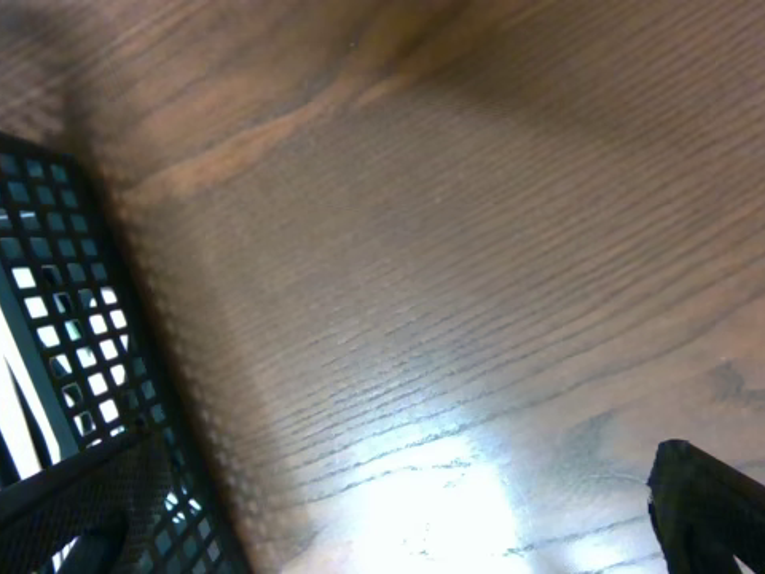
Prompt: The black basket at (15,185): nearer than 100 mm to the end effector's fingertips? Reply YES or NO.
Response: NO.

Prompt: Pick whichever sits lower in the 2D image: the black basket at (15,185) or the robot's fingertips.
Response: The robot's fingertips.

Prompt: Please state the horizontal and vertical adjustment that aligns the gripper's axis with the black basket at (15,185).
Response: Left 163 mm and up 20 mm.

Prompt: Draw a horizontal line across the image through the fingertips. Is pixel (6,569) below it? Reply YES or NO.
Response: YES.

